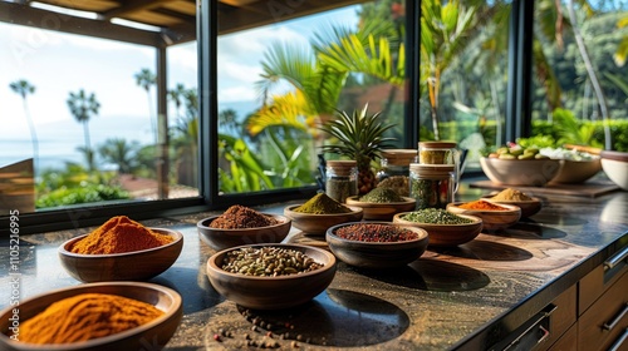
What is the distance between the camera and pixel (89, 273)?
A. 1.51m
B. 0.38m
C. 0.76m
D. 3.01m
C.
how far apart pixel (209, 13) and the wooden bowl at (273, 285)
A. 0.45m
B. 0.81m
B.
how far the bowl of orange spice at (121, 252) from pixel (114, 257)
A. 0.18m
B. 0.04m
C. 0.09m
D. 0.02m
D.
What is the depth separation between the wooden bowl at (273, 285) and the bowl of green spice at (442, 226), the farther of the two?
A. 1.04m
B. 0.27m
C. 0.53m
B.
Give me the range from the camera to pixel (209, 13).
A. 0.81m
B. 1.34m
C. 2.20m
B.
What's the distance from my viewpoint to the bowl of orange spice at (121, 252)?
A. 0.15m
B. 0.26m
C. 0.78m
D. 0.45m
C.
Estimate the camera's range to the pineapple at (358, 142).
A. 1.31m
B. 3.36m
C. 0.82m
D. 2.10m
A.
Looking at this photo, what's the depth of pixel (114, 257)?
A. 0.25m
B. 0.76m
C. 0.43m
B.
